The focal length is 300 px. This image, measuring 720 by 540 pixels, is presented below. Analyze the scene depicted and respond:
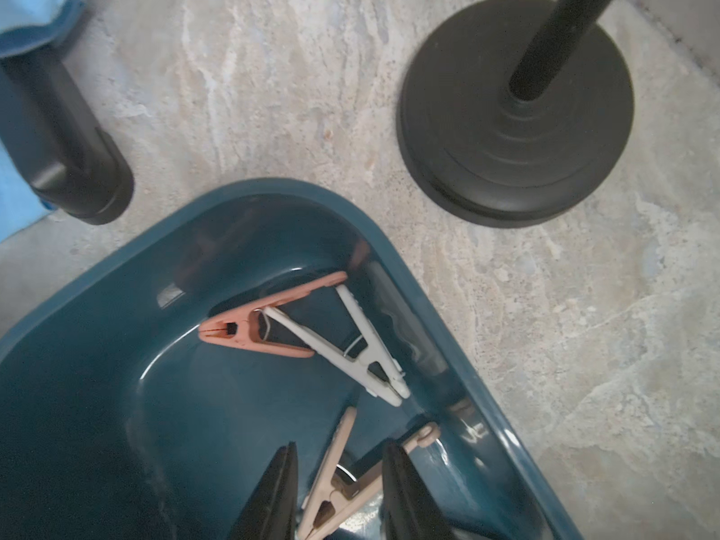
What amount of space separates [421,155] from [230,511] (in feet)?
0.62

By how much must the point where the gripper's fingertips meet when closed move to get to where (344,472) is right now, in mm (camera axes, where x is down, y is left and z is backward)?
(36, 2, -50)

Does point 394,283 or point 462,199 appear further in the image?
point 462,199

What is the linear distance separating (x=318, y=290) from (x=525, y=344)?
107 millimetres

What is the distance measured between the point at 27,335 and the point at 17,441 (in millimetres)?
39

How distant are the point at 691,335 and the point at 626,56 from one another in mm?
141

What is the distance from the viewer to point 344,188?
16.9cm

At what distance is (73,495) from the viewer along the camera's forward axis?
0.11 meters

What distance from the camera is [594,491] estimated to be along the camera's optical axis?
14.4 centimetres

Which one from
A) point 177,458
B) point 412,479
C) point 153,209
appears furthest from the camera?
point 153,209

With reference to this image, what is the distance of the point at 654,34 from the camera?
0.18 metres

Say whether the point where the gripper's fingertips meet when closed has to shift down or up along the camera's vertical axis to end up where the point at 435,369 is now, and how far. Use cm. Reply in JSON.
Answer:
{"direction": "up", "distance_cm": 2.1}

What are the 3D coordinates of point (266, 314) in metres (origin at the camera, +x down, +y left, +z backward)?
(0.021, 0.048, -0.150)

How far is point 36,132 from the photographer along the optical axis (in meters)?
0.14

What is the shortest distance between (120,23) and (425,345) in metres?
0.26

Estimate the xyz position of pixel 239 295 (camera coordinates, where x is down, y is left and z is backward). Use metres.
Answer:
(0.013, 0.063, -0.153)

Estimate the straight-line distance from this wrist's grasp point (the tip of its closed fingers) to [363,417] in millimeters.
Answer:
56

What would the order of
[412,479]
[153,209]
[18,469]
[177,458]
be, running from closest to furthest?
[412,479], [18,469], [177,458], [153,209]

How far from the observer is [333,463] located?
13.8cm

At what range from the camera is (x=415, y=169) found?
163 millimetres

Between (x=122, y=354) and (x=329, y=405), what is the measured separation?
4.01 inches

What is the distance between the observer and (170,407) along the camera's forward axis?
147mm

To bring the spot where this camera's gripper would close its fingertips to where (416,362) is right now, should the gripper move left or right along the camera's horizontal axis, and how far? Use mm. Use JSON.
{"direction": "right", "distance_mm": 30}

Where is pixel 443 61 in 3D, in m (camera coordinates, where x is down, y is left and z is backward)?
(-0.099, -0.042, -0.164)

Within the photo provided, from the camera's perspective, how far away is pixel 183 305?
5.56 inches

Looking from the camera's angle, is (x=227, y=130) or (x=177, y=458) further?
(x=227, y=130)

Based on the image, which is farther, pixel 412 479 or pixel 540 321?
pixel 540 321
